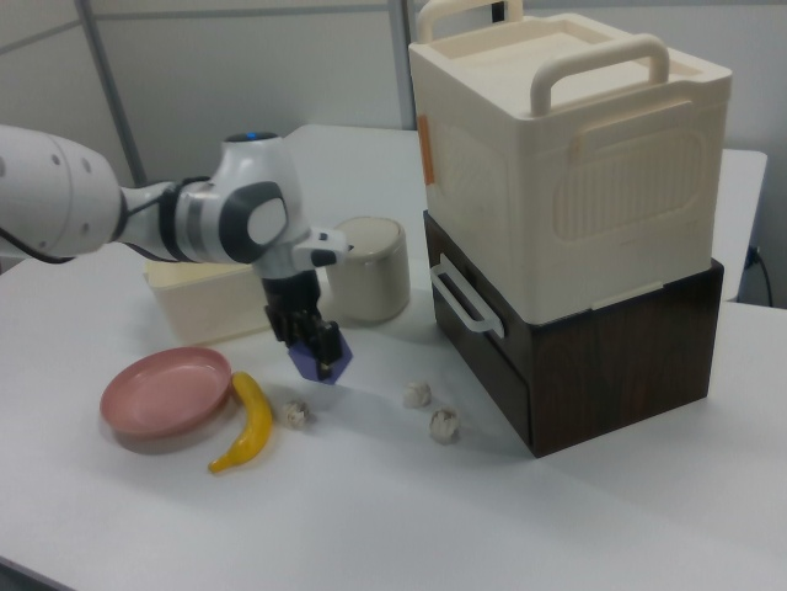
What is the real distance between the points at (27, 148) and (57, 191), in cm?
4.0
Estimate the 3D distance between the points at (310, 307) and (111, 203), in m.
0.370
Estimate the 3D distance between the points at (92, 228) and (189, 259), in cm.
23.1
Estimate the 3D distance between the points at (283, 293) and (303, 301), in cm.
2.8
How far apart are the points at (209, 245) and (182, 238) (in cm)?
3.7
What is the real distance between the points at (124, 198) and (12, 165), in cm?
25.6
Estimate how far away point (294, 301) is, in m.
0.980
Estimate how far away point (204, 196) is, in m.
0.845
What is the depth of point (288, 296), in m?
0.977
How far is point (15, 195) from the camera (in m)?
0.583
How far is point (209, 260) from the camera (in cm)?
87.1
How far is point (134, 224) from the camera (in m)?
0.855
